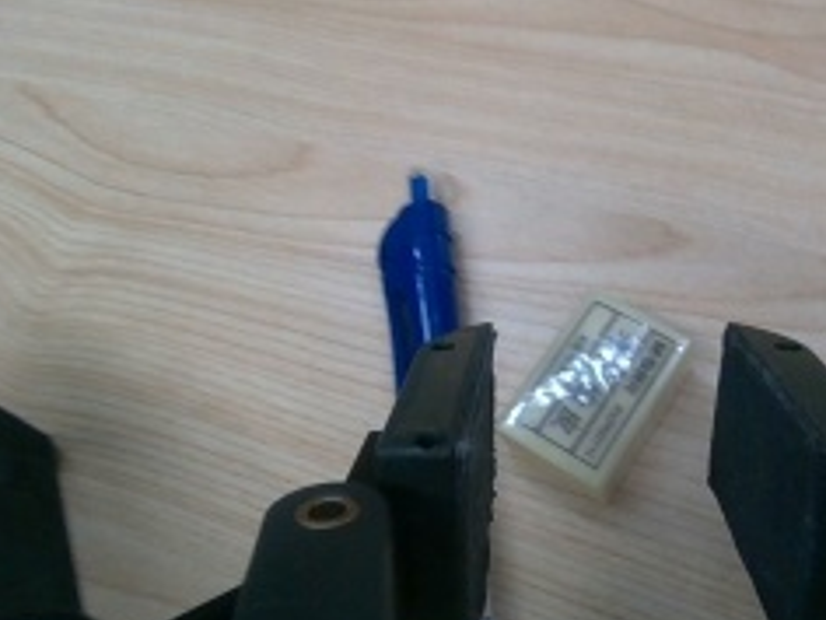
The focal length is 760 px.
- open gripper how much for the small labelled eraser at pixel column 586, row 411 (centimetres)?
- Around 2.2 cm across.
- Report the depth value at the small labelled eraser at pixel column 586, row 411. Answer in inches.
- That's 5.2 in.
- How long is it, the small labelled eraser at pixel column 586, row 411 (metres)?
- It's about 0.032 m long.
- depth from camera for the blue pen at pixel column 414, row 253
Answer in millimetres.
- Estimated at 155 mm.
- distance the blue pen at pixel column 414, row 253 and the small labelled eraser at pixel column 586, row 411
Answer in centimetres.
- Best guess: 5.0 cm.
